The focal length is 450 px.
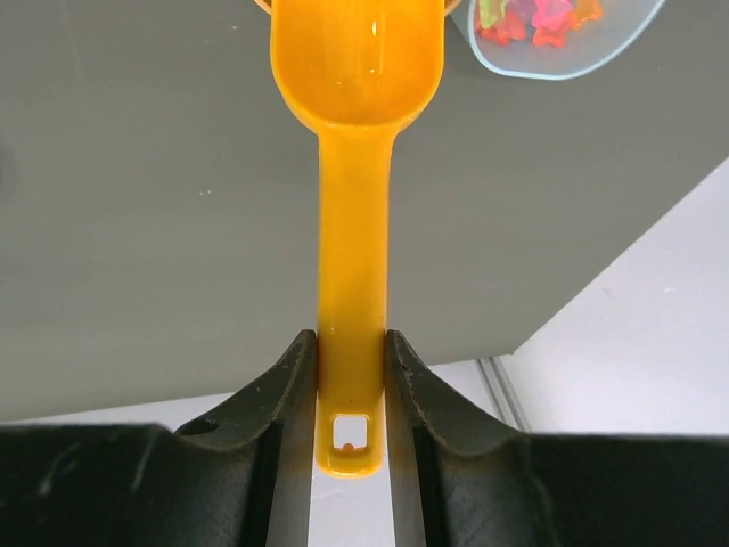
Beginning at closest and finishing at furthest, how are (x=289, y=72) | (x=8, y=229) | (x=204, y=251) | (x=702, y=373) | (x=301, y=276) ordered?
(x=289, y=72), (x=8, y=229), (x=204, y=251), (x=301, y=276), (x=702, y=373)

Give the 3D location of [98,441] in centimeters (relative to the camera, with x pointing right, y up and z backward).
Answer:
(-2.0, -1.2, -3.3)

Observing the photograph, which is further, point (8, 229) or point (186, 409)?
point (186, 409)

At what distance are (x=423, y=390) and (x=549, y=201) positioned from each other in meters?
0.353

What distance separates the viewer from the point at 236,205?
1.014 feet

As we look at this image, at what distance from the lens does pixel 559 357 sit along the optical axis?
624mm

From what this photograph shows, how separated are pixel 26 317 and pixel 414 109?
374 mm

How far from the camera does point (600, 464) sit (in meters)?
0.033

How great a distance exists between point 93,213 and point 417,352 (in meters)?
0.437

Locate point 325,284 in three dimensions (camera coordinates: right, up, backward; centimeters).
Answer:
(-1.0, -0.2, -11.9)

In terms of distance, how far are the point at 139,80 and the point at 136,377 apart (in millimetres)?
347

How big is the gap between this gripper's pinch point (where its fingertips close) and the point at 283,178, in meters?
0.181

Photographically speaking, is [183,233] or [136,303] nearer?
[183,233]

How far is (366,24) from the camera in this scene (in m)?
0.106

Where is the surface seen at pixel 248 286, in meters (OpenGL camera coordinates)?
(-0.101, -0.008, -0.389)

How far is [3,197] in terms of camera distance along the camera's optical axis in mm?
257

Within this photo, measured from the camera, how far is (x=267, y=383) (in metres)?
0.096

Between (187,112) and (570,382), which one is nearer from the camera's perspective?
(187,112)

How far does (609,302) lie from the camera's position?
545mm

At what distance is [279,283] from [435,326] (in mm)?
237

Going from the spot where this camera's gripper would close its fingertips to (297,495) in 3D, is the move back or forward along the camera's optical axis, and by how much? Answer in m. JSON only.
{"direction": "back", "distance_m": 0.060}

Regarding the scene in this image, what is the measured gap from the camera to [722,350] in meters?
0.429

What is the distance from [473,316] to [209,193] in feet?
1.225

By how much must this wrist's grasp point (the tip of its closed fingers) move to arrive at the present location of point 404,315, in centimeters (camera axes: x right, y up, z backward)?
(5.0, -2.3, -36.0)

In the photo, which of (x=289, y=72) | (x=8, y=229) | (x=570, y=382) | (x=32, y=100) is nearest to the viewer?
(x=289, y=72)

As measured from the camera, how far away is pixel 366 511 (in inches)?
22.41

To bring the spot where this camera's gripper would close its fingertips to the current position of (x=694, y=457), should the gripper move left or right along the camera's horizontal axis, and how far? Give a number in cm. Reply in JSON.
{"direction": "right", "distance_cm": 2.8}
